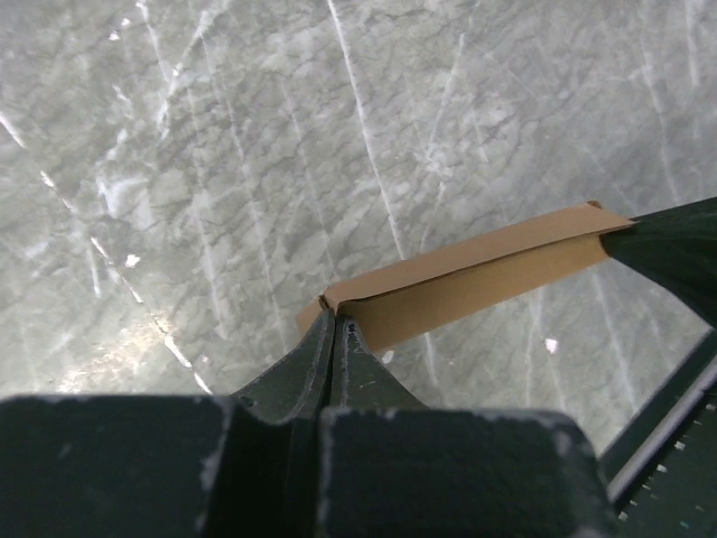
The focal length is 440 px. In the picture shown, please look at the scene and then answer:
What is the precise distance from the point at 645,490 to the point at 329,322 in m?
0.265

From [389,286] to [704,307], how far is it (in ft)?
0.394

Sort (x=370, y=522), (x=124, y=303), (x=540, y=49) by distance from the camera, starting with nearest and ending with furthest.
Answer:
(x=370, y=522)
(x=124, y=303)
(x=540, y=49)

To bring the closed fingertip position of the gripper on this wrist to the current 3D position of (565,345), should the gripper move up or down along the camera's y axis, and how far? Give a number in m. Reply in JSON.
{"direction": "down", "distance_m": 0.028}

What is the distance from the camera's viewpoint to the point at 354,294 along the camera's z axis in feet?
0.496

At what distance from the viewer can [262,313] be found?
23.0 centimetres

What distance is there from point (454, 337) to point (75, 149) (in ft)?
0.738

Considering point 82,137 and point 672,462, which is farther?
point 672,462

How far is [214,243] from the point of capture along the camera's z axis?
0.229 m

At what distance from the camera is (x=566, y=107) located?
0.298 meters

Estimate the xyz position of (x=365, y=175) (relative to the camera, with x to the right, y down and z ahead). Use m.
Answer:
(0.005, -0.056, 0.255)

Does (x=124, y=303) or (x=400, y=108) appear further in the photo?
(x=400, y=108)

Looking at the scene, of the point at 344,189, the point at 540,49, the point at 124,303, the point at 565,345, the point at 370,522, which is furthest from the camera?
the point at 540,49

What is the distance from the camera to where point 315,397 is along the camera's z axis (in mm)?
79

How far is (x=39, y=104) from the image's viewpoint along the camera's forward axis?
0.217 meters

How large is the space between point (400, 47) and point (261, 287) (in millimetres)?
172

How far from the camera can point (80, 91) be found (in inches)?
8.77

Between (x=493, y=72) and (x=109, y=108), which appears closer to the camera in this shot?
(x=109, y=108)

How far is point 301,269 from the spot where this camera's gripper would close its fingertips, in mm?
94

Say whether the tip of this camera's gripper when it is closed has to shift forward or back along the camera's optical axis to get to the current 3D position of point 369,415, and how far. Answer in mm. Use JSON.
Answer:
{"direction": "back", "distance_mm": 116}

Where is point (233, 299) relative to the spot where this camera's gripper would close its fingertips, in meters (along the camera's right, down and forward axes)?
(-0.058, -0.003, 0.078)

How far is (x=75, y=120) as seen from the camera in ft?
0.723

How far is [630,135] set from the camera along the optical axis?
0.309 meters

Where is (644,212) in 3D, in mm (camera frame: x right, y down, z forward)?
(201, -41, 303)

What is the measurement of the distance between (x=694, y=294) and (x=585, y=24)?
24.2cm

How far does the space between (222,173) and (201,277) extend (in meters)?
0.057

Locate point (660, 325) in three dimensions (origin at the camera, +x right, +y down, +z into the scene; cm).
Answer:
(20.5, 3.6, 29.3)
